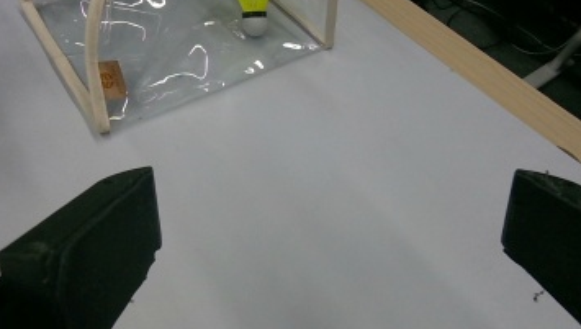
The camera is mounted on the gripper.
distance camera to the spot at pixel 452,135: 0.34 m
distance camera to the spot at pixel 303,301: 0.24 m
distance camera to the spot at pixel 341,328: 0.23 m
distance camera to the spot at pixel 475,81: 0.42 m
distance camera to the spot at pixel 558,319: 0.25 m
